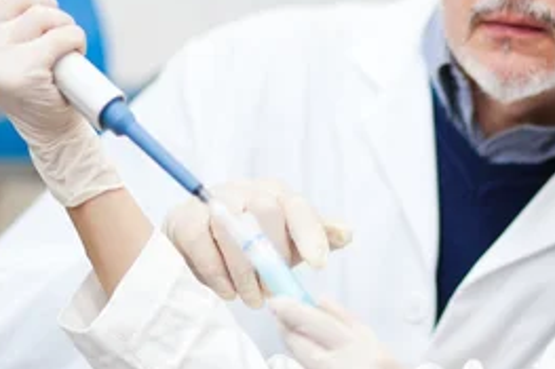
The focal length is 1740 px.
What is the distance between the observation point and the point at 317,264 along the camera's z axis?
4.02 ft

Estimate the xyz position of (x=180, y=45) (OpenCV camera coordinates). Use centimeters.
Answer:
(-15, -22, 273)

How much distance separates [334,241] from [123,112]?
0.20m

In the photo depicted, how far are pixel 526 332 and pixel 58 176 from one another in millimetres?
516

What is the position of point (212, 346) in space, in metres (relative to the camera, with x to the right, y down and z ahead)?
(-0.05, 0.12, 1.25)

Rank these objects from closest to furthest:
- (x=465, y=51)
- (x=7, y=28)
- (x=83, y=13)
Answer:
1. (x=7, y=28)
2. (x=465, y=51)
3. (x=83, y=13)

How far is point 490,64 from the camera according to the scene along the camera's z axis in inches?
60.5

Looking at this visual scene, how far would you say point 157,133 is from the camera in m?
1.71

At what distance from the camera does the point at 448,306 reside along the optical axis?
62.2 inches

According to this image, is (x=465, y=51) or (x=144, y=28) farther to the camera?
(x=144, y=28)

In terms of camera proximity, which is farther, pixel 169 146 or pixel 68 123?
pixel 169 146

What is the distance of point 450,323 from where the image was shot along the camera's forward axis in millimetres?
1574

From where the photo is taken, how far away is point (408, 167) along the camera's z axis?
1657 mm

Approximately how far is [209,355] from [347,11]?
0.69 metres

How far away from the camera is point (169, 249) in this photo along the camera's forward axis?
49.3 inches

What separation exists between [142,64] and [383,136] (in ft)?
3.58

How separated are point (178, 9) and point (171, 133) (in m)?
1.04

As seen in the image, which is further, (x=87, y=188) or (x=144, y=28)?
(x=144, y=28)

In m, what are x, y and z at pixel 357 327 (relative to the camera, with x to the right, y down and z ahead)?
(0.05, 0.09, 1.12)

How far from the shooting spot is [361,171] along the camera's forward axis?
168 centimetres

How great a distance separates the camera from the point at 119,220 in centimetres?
128

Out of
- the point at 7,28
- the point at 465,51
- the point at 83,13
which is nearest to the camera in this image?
the point at 7,28

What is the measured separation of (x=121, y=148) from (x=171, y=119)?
7 cm
